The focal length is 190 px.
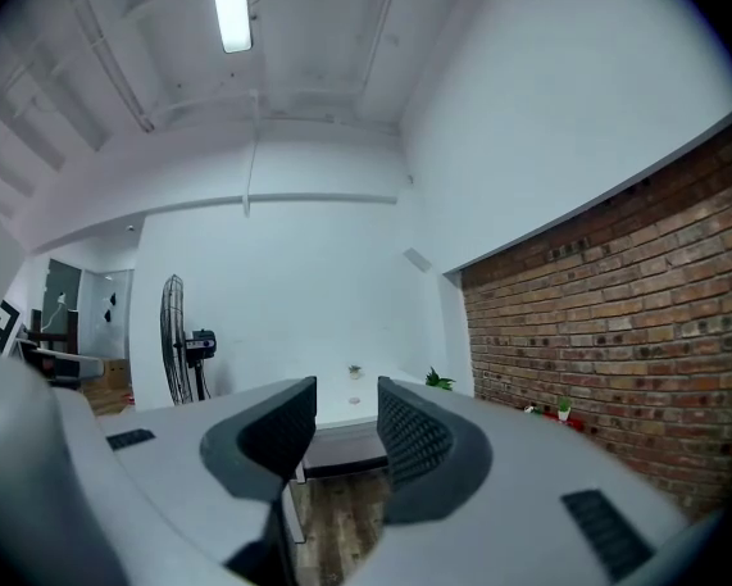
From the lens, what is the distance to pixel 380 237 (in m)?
1.512

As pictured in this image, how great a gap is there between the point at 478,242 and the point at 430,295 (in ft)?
1.841

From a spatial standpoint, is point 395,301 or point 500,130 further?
point 395,301

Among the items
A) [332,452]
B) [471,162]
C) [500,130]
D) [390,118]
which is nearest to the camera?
[500,130]

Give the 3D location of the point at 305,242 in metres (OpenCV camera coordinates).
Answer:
(-0.443, -0.369, 1.352)

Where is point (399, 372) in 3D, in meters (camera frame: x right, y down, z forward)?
(0.239, 0.560, 1.316)

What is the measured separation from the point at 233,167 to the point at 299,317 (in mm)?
1393

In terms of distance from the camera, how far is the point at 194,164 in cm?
114.1

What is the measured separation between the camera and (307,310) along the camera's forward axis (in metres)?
1.276

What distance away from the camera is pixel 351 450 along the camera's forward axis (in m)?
1.157

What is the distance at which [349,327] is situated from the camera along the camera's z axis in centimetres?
132.9

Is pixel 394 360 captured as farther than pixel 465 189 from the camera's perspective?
Yes

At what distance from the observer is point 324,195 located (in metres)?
1.404

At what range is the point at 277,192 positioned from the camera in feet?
4.241

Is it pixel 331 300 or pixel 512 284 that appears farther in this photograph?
pixel 331 300

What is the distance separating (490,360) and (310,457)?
4.511 feet

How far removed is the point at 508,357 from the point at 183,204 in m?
2.595

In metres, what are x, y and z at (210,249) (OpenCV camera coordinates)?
(-1.148, -0.318, 1.160)

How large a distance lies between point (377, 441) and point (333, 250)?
4.711ft

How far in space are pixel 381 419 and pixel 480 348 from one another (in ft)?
4.681

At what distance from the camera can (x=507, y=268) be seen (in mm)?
1012

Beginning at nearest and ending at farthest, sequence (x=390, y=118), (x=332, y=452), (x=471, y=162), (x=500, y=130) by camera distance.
(x=500, y=130)
(x=471, y=162)
(x=332, y=452)
(x=390, y=118)

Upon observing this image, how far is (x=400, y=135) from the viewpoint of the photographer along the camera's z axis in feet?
5.404
